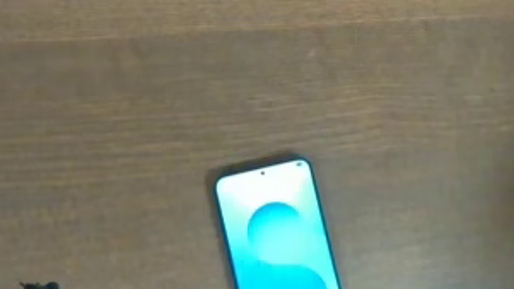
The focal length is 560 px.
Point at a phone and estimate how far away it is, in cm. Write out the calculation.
Position in the image: (267, 195)
Endpoints: (236, 283), (333, 260)
Apparent size = √((333 − 236)² + (283 − 260)²) = 100 px
True size ≈ 7.3 cm
Distance = focal length × true size / apparent size = 560 × 7.3 / 100 = 40.9 cm
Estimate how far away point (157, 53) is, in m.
0.419
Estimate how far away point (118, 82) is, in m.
0.408
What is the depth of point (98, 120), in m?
0.401
